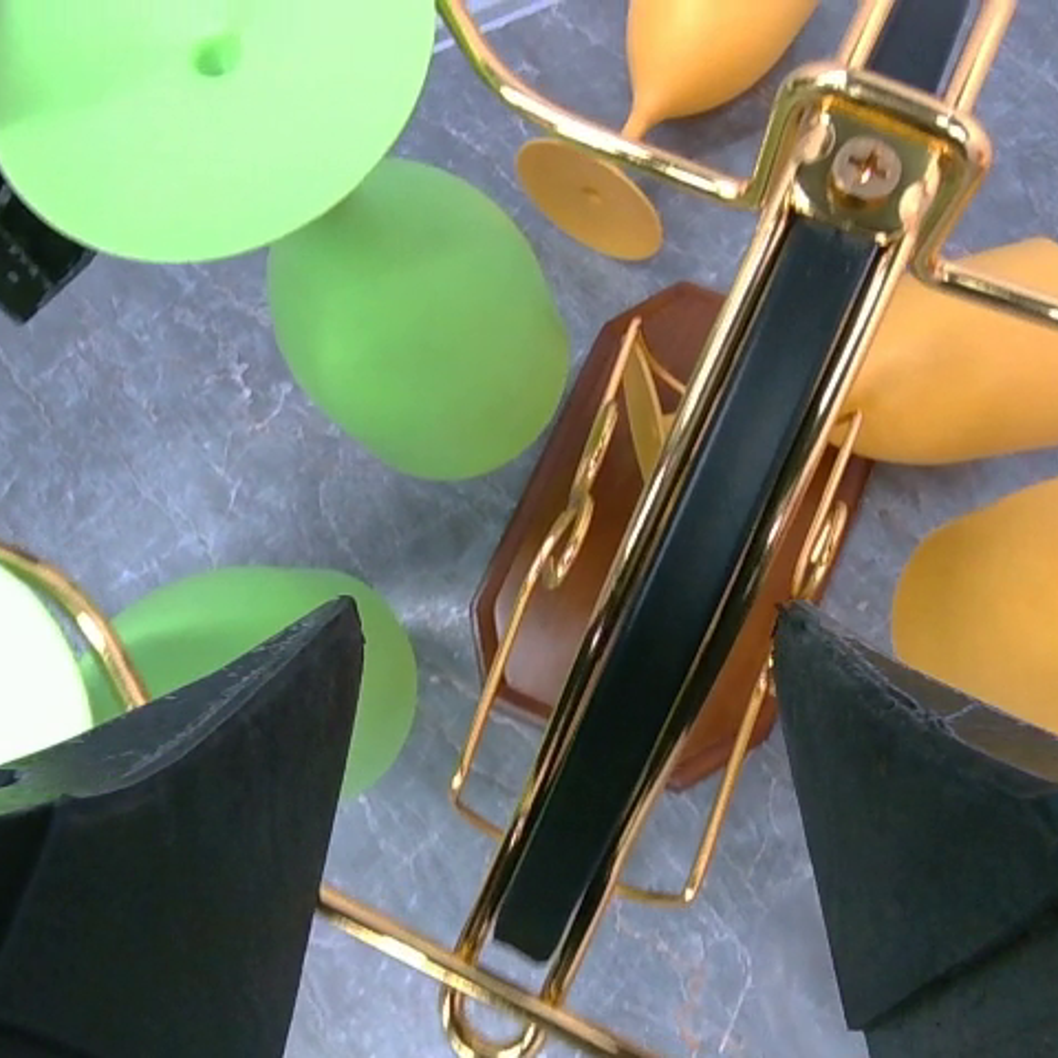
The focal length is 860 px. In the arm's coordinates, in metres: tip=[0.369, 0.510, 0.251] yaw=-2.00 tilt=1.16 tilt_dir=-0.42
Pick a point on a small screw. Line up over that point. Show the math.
Small screw: pixel (867, 170)
Spot straight below the gripper: (573, 712)
Error right in the picture ≈ 0.036 m
Error up in the picture ≈ 0.043 m
Picture right, in the arm's axes = (cos(yaw), sin(yaw)) = (cos(-2.00), sin(-2.00)) = (-0.416, -0.909)
Picture up, in the arm's axes = (-sin(yaw), cos(yaw)) = (0.909, -0.416)
Move = error right × picture right + error up × picture up = 0.036 × (-0.416, -0.909) + 0.043 × (0.909, -0.416) = (0.024, -0.051) m
Target = tip + move = (0.369, 0.510) + (0.024, -0.051) = (0.393, 0.459) m
Distance to move = √(0.024² + (-0.051)²) = 0.056 m
Already lined up (within 0.02 m)? 0.056 ≥ 0.02, so no
